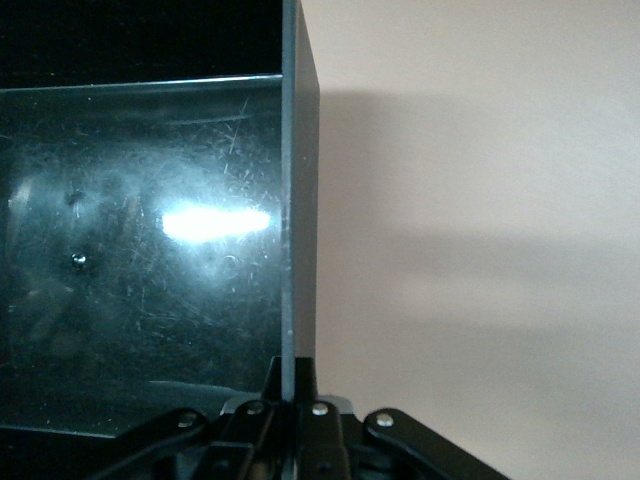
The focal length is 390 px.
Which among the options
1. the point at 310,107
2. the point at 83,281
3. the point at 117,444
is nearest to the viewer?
the point at 117,444

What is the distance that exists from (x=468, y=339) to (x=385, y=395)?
0.081m

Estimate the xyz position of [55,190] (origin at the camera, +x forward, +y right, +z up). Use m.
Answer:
(0.255, -0.178, 0.034)

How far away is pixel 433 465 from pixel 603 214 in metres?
0.270

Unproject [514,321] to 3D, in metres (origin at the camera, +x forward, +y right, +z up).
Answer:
(0.297, 0.148, -0.062)

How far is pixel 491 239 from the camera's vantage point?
0.290 metres

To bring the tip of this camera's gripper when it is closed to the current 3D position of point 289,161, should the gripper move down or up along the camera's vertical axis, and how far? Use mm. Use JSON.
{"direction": "up", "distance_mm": 86}

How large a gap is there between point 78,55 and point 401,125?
20.6 cm

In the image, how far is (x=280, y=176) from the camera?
0.769ft

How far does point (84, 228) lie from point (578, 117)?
0.349 metres

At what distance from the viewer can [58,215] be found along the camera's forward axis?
25.6cm

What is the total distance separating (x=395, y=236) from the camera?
0.969 ft

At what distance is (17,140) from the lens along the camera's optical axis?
0.257 m

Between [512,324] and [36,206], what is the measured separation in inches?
13.89

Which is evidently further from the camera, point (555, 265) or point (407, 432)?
point (555, 265)

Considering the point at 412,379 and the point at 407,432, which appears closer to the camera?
the point at 407,432

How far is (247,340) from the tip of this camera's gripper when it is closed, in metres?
0.087

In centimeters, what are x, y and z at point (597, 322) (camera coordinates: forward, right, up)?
(29.2, 21.0, -6.2)

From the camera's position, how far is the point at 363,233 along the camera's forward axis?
0.297 meters

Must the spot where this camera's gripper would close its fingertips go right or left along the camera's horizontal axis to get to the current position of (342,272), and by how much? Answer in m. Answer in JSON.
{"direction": "right", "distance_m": 0.026}

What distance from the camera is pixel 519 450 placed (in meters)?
0.312

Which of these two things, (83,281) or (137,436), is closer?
(137,436)

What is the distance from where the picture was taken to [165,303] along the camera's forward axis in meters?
0.249

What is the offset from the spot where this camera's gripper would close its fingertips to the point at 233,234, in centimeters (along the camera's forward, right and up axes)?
(7.6, -4.4, 6.4)

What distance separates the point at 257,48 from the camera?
202mm

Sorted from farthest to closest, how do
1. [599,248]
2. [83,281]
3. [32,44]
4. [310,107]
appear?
[599,248] > [83,281] > [32,44] > [310,107]

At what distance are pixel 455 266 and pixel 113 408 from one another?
0.260 meters
